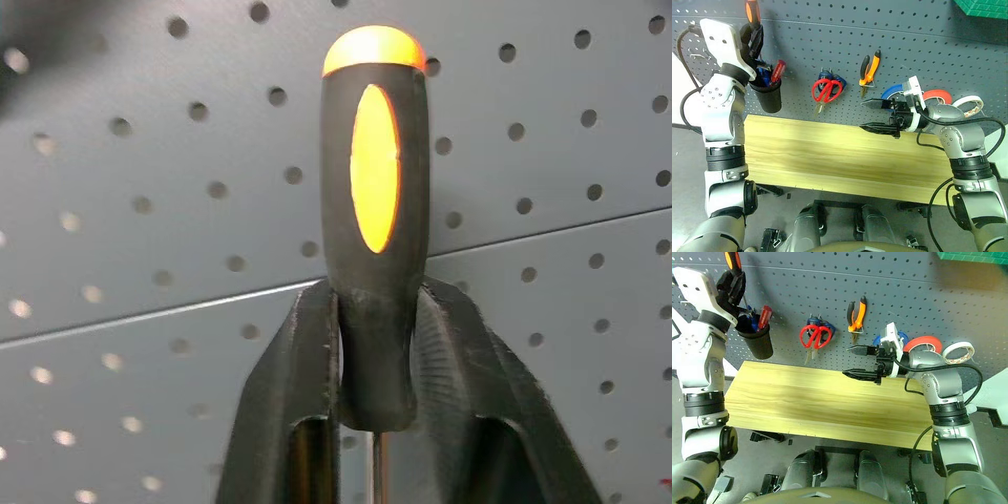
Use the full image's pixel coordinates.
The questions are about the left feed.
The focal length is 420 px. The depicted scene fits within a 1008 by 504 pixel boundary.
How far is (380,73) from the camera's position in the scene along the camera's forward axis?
0.080 m

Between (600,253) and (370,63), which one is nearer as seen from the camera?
(370,63)

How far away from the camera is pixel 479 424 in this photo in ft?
0.195

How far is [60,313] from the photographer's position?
155 mm

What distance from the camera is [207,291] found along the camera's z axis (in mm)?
154

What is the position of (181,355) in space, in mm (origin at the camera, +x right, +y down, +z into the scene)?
(-58, 39, 158)

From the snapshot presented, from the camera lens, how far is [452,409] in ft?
0.214

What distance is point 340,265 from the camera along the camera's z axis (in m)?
0.086

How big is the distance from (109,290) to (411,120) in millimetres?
129

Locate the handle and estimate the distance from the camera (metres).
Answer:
(374,210), 0.082 metres

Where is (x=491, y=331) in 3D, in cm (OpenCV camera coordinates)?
(2.8, 1.4, 7.3)

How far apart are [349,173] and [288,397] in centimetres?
4.4

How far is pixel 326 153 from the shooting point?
0.284 ft

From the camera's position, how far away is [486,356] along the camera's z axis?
68 millimetres

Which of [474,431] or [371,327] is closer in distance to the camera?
[474,431]

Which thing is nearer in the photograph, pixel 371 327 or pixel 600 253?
pixel 371 327

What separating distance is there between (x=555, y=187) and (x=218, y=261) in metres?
0.130

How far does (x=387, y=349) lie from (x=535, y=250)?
0.101 meters
